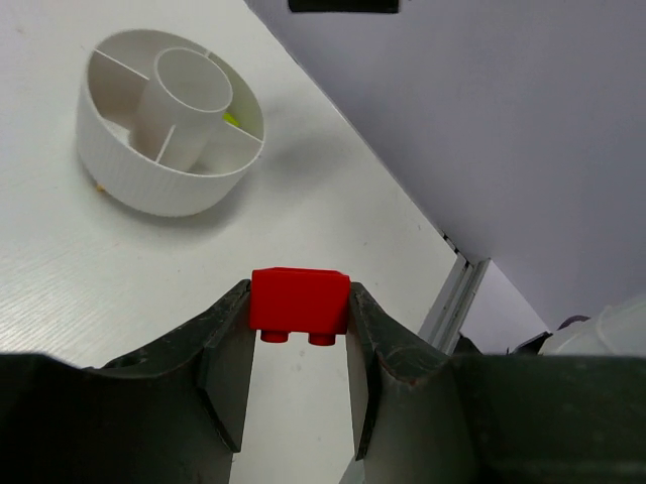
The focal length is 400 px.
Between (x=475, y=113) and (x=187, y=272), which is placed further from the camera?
(x=475, y=113)

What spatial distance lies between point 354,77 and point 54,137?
43.4 cm

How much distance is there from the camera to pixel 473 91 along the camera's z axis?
544 mm

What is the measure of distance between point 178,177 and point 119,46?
132mm

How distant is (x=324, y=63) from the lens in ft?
2.076

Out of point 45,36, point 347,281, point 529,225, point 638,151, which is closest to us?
point 347,281

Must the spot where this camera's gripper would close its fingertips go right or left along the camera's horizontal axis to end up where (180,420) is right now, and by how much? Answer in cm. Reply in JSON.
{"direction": "left", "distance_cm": 1.7}

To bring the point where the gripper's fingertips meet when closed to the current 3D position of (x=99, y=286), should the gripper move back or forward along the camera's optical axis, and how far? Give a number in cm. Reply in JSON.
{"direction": "forward", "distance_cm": 17.1}

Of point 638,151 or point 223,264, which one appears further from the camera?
point 638,151

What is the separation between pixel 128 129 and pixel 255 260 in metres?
0.173

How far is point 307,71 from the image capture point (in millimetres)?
651

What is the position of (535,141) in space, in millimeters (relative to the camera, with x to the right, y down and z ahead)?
(301, -143, 538)

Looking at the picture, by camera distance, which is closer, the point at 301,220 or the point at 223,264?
the point at 223,264

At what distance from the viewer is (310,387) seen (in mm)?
392

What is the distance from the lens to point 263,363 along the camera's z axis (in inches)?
14.77

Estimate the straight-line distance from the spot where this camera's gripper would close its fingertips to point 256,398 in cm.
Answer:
24.6

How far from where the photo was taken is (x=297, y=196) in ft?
1.598

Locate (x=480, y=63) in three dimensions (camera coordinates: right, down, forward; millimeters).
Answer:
(220, -243, 522)

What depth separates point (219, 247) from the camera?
1.306 ft

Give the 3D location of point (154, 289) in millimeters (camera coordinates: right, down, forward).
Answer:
(-140, 38, 345)

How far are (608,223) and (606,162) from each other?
0.090m

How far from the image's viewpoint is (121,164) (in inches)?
11.75

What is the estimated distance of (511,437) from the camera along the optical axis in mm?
30

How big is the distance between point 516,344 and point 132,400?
67.2cm

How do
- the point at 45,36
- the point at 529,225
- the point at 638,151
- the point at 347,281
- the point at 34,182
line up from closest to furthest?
the point at 347,281 → the point at 34,182 → the point at 45,36 → the point at 638,151 → the point at 529,225

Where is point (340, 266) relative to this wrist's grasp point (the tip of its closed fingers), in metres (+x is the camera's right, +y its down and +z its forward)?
(0.036, 0.008, 0.332)

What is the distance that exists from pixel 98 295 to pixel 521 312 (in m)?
0.630
